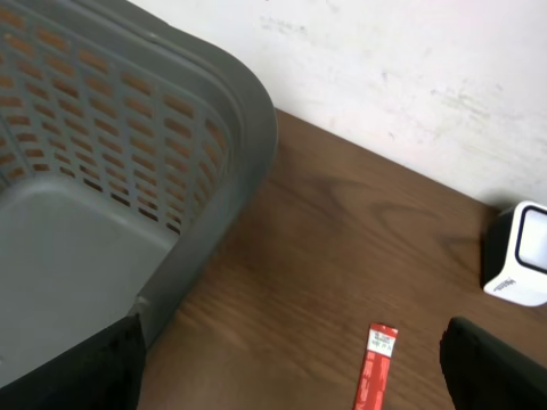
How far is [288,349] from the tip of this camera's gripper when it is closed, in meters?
0.355

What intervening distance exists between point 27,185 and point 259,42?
1.124 ft

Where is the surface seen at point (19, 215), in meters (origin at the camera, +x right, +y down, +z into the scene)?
(-0.278, 0.012, 0.419)

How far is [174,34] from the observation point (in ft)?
0.794

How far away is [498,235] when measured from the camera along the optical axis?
1.663 ft

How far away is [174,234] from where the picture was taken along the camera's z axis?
16.95 inches

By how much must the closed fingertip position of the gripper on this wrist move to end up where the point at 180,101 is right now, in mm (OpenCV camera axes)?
(-70, -107, 171)

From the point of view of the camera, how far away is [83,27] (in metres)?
0.254

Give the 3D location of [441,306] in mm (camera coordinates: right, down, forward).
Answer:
(226, 137, 483)

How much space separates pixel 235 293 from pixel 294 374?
11.4 centimetres

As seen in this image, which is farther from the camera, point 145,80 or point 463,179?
point 463,179

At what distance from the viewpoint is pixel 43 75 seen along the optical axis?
1.021 feet

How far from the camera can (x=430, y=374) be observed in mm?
438

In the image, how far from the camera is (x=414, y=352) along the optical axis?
0.447 meters

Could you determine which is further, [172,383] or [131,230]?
[131,230]

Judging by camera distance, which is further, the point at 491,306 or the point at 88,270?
the point at 491,306

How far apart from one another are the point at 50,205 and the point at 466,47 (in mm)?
509

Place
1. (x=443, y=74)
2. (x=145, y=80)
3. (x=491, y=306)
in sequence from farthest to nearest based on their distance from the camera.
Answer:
(x=491, y=306), (x=443, y=74), (x=145, y=80)

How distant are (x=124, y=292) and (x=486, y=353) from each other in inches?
15.44

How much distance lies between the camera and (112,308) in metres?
0.394

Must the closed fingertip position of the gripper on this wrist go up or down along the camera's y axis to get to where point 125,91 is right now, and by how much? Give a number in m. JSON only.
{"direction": "up", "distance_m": 0.119}

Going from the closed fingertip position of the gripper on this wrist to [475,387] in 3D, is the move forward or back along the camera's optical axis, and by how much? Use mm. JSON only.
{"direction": "back", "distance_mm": 17}

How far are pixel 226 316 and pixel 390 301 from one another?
0.211 metres

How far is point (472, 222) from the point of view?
560 millimetres

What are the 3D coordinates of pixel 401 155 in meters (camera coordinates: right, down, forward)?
(0.205, -0.079, 0.579)

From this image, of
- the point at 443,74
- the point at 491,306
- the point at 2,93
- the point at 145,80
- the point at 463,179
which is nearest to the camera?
the point at 145,80

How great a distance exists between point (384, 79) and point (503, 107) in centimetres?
15.4
